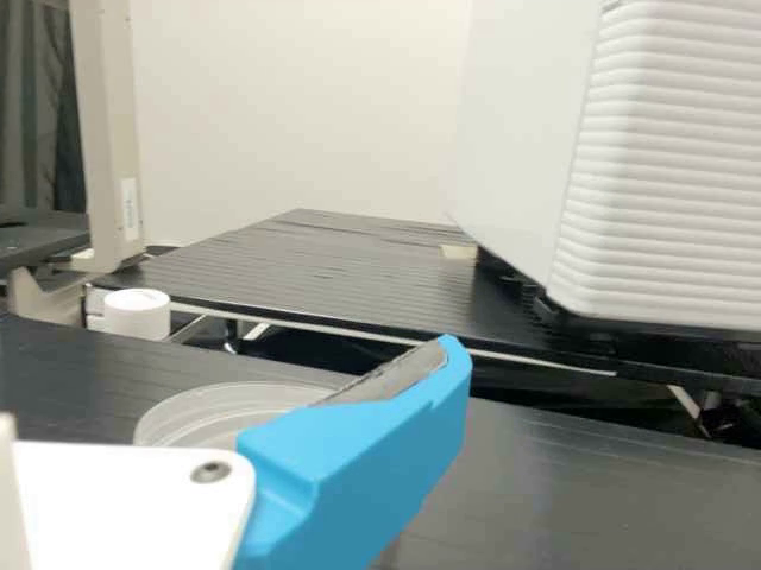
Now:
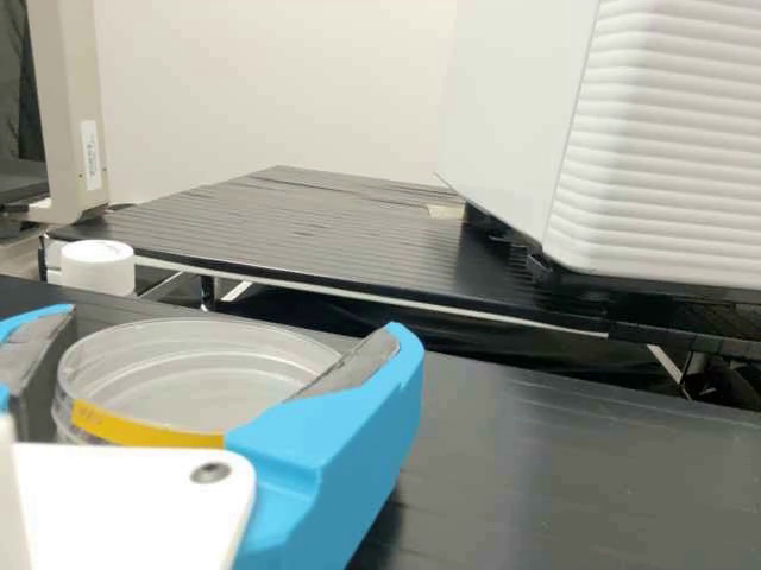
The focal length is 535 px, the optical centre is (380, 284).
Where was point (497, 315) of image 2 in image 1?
[507, 355]
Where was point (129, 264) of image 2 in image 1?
[165, 311]
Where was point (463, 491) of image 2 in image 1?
[471, 522]
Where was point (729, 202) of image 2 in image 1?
[719, 250]
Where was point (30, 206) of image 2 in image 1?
[72, 256]
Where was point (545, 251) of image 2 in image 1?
[549, 295]
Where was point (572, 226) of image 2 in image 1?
[573, 273]
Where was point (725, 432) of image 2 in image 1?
[720, 468]
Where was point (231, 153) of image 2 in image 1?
[252, 196]
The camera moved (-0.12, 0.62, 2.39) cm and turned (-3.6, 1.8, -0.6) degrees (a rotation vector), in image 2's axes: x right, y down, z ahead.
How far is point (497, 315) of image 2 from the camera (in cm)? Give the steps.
In image 1: (507, 355)
Lens distortion: small
Without the rotation = (507, 355) rotated by (3.6, -1.8, 0.6) degrees = (488, 322)
Disparity in x = 488 − 497 = -9 px, too small to triangulate
Depth ≈ 34.9 cm
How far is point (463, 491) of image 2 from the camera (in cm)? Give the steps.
In image 1: (471, 522)
Lens distortion: small
Without the rotation = (471, 522) rotated by (3.6, -1.8, 0.6) degrees = (449, 483)
Disparity in x = 449 − 463 = -14 px
Pixels from centre = 449 − 380 = 69 px
Depth = (focal length × move right − pixels from centre × move ahead) ÷ disparity = (535 × (-0.12) − 69 × 2.39) ÷ (-14) = (-64.2 − 164.91) ÷ (-14) = -229.11 ÷ (-14) = 16.4 cm
